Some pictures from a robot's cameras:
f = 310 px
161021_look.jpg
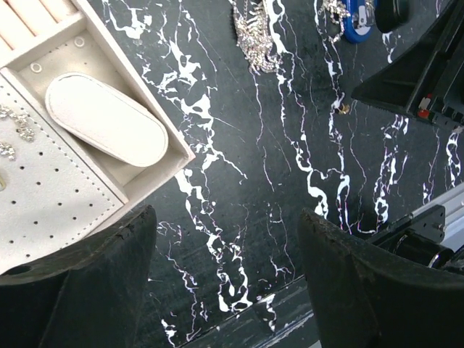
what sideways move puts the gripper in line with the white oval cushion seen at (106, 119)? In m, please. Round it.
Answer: Left 0.07 m
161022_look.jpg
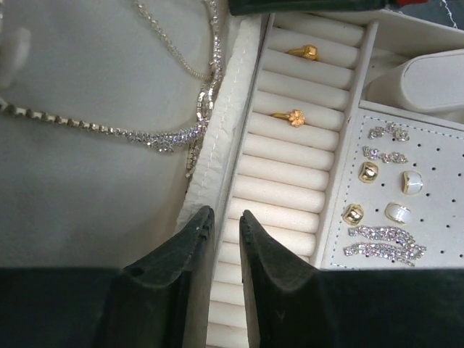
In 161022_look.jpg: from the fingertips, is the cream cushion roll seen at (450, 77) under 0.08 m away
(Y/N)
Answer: N
